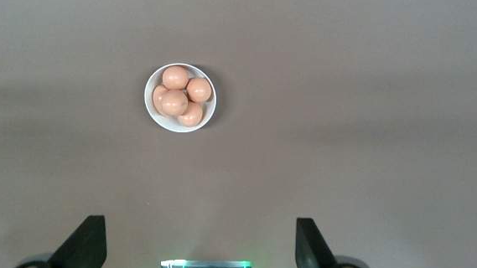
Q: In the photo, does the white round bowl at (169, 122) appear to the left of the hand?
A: yes
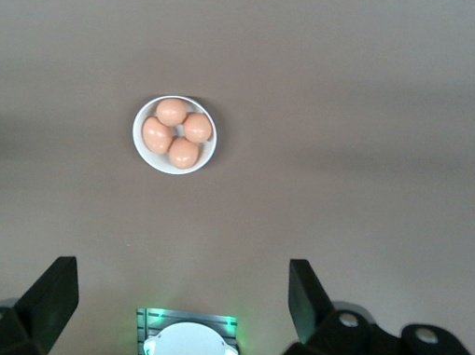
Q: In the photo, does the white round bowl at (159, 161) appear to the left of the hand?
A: yes
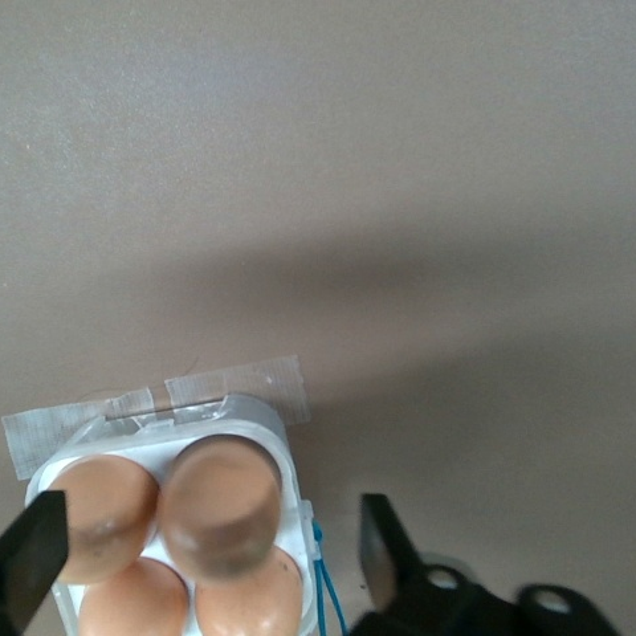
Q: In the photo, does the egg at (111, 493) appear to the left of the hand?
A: yes
